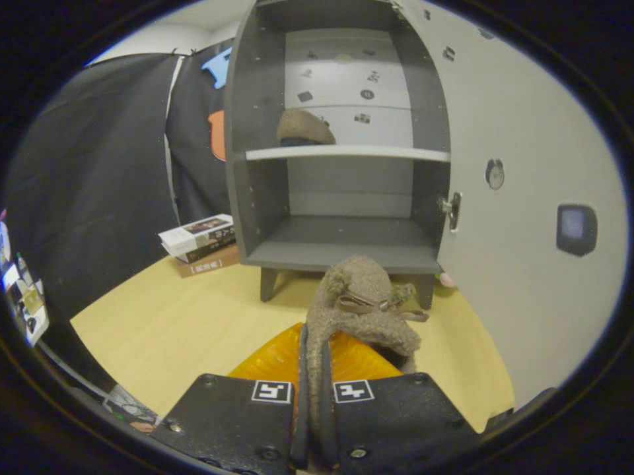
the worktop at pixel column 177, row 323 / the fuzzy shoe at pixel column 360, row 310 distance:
39.8 centimeters
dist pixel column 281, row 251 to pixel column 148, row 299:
38.2 centimeters
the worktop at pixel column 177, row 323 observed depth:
34.2 centimeters
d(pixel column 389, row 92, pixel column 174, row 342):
82.8 centimeters
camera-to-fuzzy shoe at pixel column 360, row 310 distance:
14.2 centimeters
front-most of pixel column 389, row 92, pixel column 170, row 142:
Pixel column 389, row 92
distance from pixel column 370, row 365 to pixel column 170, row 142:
119.6 centimeters
